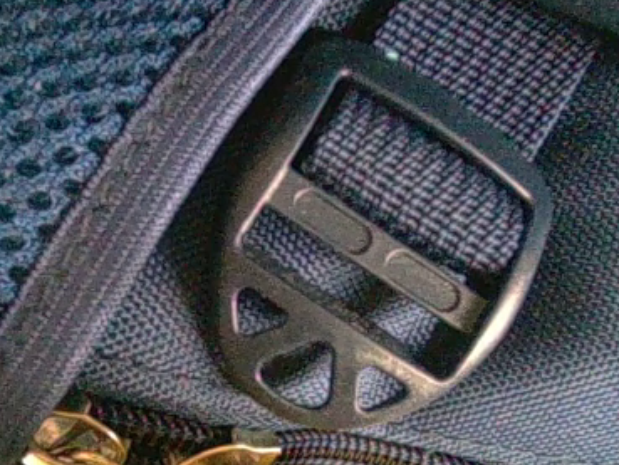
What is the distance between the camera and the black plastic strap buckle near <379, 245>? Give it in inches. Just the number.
3.5
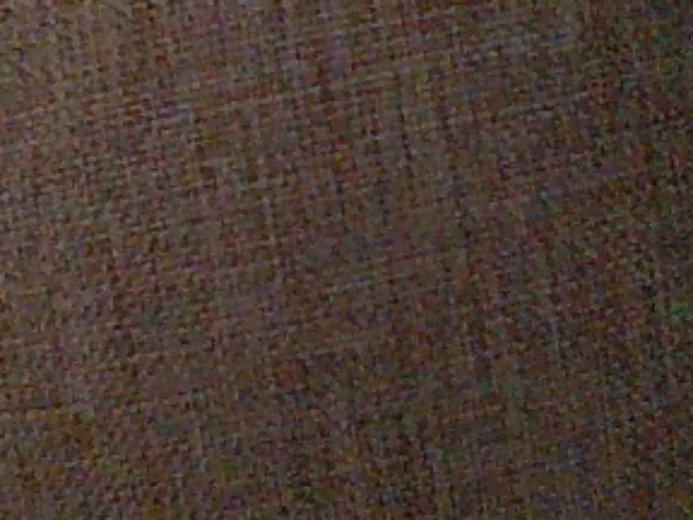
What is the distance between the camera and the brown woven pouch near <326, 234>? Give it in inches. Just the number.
2.6
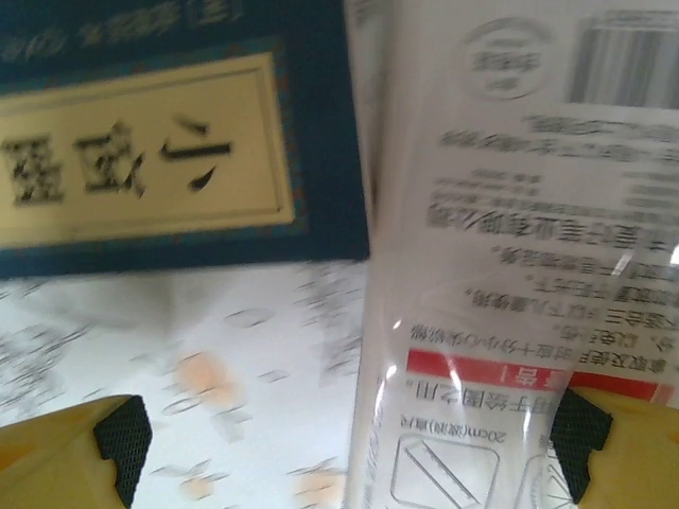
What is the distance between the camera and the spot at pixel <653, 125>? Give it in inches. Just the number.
3.1
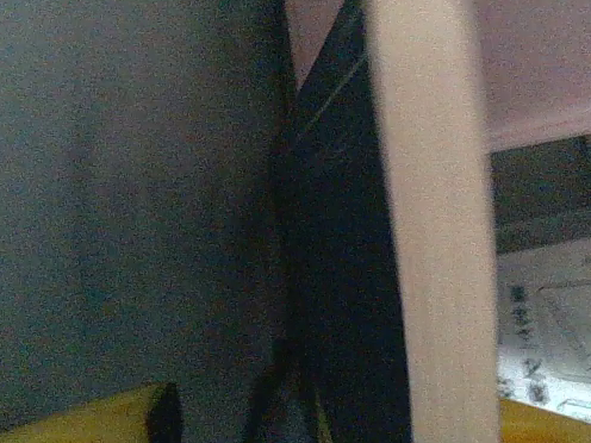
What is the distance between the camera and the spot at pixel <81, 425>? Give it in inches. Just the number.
2.8
